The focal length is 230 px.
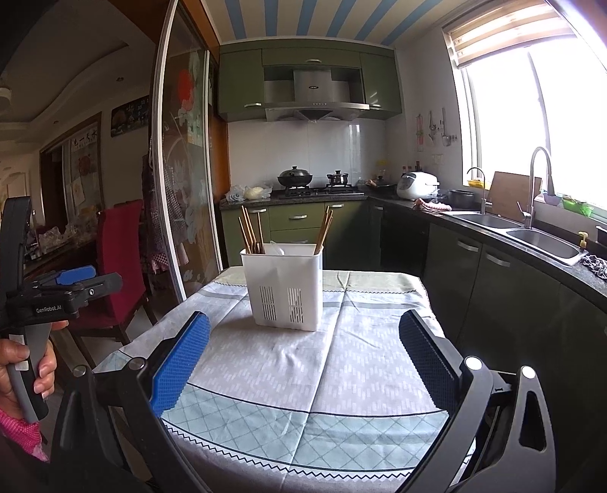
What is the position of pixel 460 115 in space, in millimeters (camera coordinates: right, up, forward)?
(1182, 1005, 1220)

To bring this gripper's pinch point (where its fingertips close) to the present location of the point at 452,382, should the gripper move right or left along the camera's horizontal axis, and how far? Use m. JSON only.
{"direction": "right", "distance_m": 0.051}

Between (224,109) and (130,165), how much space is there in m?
1.420

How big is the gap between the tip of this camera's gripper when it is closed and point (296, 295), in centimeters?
28.5

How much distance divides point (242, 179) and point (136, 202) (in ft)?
4.542

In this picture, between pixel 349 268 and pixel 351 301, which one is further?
pixel 349 268

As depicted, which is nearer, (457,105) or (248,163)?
(457,105)

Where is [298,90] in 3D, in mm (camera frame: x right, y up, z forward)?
(-25, 1483, 1807)

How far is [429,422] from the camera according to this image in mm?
209

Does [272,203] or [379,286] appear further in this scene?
[272,203]

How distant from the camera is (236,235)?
1.936 meters

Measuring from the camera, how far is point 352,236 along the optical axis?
204.1cm

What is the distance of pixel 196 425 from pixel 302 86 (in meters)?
2.366

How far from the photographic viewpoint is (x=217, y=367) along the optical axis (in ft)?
1.128

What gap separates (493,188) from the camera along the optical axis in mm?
1059

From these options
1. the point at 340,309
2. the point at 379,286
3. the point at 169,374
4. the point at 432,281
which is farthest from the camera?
the point at 432,281

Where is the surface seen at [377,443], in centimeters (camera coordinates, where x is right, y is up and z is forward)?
(9.2, -23.2, 19.8)

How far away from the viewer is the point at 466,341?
81.8 centimetres

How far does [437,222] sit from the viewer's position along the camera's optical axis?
103.5 centimetres

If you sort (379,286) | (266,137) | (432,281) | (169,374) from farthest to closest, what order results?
(266,137) > (432,281) > (379,286) > (169,374)

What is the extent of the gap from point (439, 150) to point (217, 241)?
1.981 metres

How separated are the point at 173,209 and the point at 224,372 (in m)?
0.943

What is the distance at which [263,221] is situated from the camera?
1929mm

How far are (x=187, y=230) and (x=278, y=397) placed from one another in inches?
44.74

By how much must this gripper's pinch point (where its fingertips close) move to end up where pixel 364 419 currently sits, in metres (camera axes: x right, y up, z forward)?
(0.080, -0.184, 0.108)

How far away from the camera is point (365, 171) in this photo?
239.5 centimetres

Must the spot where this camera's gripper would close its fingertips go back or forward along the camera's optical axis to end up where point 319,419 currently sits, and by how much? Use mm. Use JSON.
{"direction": "forward", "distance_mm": 117}
